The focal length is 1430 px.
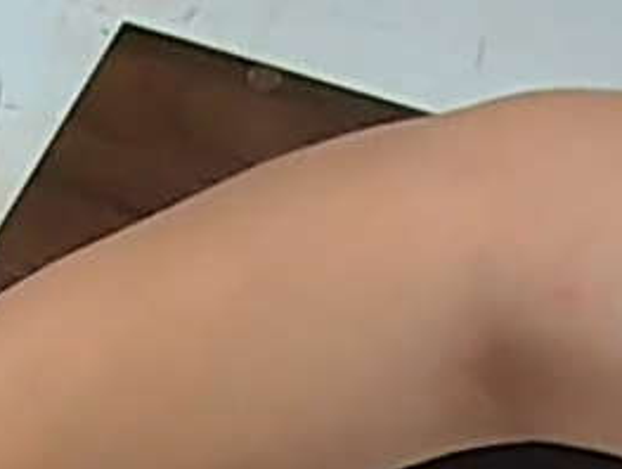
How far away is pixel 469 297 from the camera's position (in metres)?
0.29

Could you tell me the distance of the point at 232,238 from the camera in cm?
31.4

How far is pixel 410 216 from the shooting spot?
0.963 ft

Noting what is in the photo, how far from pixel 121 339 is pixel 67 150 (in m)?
0.21

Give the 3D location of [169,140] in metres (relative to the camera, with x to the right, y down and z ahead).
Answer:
(-0.051, -0.034, 0.514)

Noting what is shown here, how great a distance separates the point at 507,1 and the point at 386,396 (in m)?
0.35

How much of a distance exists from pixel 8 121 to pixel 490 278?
0.32 metres

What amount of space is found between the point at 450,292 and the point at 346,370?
0.103ft

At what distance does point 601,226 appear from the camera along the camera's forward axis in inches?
11.32

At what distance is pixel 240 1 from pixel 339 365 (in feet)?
1.15

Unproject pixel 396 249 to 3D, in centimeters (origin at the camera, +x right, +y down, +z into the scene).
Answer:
(1.7, 0.3, 29.3)

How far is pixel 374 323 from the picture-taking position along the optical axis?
301 millimetres

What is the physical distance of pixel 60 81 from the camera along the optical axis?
0.58m

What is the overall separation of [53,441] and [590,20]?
383mm

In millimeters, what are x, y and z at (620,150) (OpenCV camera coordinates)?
(63, -17, 298)

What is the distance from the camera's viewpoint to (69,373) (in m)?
0.32

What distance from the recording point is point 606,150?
298 mm

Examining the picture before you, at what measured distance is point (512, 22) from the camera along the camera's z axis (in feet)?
2.06
